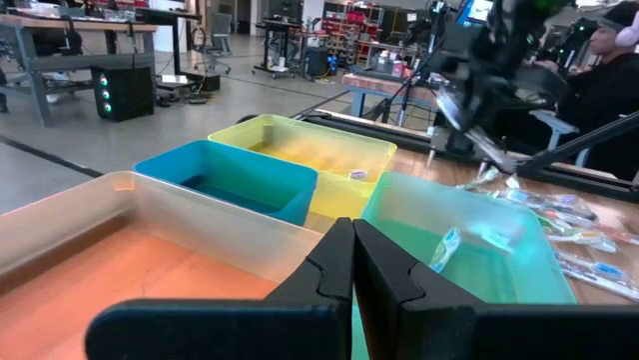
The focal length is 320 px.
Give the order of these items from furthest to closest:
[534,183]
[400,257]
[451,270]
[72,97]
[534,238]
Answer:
[72,97], [534,183], [451,270], [534,238], [400,257]

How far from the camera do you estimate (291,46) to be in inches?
209.46

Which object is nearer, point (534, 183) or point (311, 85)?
point (534, 183)

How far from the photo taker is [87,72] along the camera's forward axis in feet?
12.487

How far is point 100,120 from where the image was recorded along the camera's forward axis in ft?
11.242

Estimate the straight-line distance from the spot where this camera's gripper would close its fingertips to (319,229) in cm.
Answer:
32.2

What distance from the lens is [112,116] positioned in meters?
3.429

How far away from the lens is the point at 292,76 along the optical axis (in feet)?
17.898

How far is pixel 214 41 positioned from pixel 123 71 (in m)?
2.051

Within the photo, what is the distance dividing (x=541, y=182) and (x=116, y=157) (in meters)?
2.975

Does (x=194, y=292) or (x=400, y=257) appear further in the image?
(x=194, y=292)

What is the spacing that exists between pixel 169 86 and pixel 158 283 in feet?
15.355

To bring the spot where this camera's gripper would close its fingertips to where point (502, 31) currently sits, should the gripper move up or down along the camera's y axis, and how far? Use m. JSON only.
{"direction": "up", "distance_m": 0.200}

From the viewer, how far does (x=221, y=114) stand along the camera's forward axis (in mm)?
4080

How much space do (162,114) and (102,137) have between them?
91.6 centimetres

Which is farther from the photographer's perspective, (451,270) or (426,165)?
(426,165)

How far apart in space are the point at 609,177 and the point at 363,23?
4.454 metres

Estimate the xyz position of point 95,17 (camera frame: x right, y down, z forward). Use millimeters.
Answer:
(-2119, -1548, 2991)

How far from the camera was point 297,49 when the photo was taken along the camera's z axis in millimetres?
5281

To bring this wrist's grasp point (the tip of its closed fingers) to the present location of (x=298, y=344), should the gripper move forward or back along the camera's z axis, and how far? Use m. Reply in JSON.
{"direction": "back", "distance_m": 0.074}

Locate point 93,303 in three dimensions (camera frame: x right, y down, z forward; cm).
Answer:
(-20.1, 10.5, 28.1)

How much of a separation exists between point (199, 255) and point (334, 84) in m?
5.037

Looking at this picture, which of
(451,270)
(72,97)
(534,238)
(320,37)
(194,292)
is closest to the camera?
(194,292)

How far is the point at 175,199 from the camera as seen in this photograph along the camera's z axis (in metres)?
0.345

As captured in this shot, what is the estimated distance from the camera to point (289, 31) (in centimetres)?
505.1

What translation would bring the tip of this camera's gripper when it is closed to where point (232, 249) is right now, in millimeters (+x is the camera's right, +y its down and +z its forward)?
(-105, 51, 231)

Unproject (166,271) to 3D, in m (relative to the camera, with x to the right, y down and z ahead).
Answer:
(-0.158, 0.089, 0.326)
